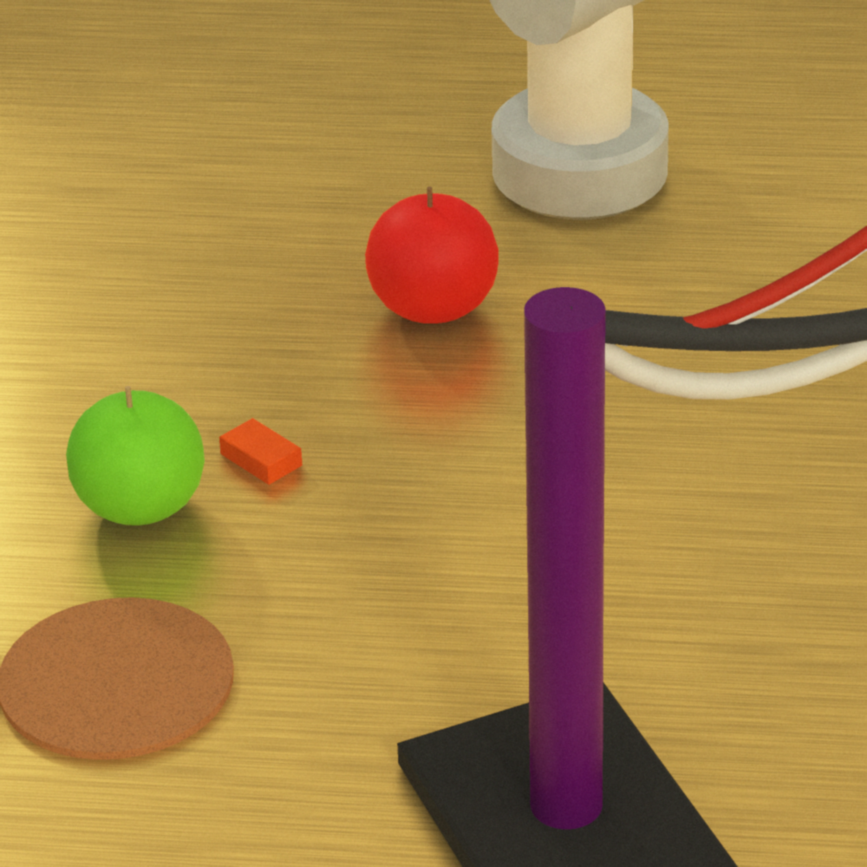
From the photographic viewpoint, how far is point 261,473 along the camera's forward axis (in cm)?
136.1

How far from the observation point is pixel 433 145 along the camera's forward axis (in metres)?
1.596

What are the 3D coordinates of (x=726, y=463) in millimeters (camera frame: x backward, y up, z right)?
(-1364, -13, 132)

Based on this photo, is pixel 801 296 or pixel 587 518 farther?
pixel 801 296

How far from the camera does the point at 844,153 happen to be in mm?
1577

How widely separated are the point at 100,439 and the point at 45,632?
9.0cm

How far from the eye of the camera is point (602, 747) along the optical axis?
1192 millimetres

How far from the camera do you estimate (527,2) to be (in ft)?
4.843

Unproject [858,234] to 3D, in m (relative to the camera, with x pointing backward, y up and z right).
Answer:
(-1.065, 0.070, 0.150)

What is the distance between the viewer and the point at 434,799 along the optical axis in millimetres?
1173

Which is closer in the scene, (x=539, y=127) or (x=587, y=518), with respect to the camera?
(x=587, y=518)

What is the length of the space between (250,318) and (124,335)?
6.1cm

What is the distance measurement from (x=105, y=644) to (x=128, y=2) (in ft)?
1.885

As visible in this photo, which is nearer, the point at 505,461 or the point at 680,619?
the point at 680,619

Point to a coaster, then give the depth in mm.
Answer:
(115,678), 1251 mm

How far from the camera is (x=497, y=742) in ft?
3.925

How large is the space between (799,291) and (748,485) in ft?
0.963

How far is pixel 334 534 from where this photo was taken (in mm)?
1331
